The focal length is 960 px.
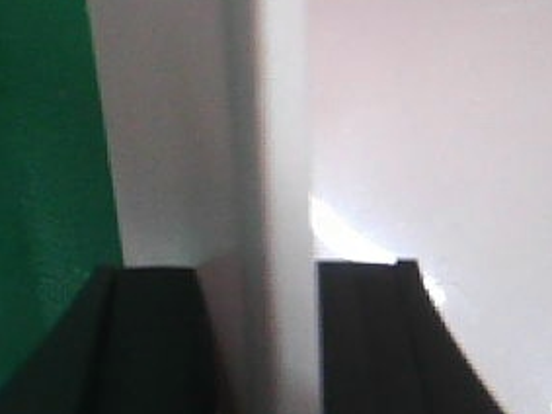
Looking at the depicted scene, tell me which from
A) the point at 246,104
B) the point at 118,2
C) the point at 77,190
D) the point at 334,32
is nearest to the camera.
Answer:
the point at 246,104

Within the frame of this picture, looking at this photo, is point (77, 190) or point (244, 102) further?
point (77, 190)

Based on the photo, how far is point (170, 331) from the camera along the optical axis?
0.097 m

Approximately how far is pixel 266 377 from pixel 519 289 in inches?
5.01

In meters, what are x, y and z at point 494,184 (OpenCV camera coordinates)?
(0.045, -0.005, 0.198)

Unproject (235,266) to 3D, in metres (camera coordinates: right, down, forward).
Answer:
(-0.004, 0.006, 0.092)

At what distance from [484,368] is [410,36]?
0.236 feet

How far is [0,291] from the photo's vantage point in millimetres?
323

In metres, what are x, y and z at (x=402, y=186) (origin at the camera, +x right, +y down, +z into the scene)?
(0.025, -0.004, 0.191)

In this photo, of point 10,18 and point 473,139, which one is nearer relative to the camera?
point 473,139

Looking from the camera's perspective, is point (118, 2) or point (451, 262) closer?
point (118, 2)

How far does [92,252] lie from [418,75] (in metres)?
0.173

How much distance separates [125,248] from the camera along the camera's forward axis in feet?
0.545

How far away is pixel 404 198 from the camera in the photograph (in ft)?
0.628

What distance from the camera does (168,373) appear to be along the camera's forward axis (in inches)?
3.61

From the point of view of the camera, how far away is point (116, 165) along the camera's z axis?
0.169 metres

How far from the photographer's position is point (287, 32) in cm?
8.1

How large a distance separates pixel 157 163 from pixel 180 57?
0.025 metres

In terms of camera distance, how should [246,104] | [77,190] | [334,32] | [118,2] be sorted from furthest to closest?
[77,190] > [334,32] > [118,2] > [246,104]

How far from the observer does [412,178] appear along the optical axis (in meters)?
0.191

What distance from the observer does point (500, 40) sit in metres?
0.196

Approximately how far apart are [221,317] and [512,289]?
118 mm
